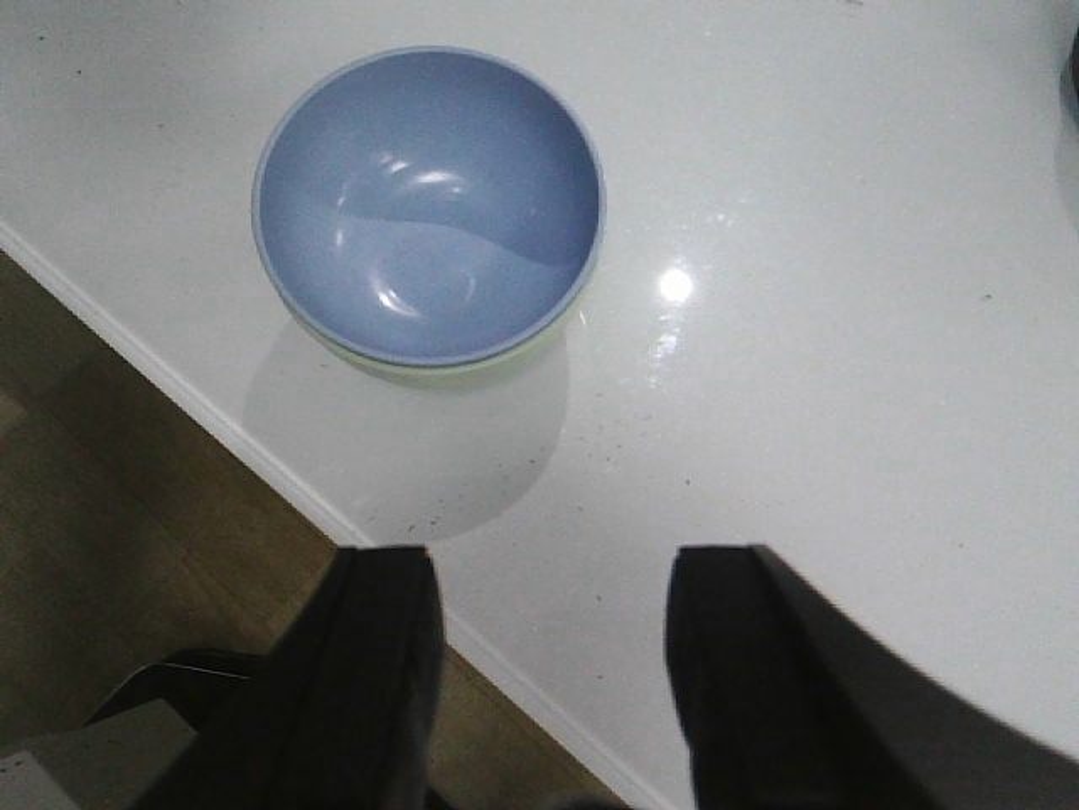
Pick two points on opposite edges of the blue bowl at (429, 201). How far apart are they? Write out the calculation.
Physical size ≈ 13.4 cm
Opposite edges: (253, 207), (601, 207)
Size in the image = 601 − 253 = 348 px
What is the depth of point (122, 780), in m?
0.712
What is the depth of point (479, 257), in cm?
37.8
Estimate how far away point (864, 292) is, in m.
0.387
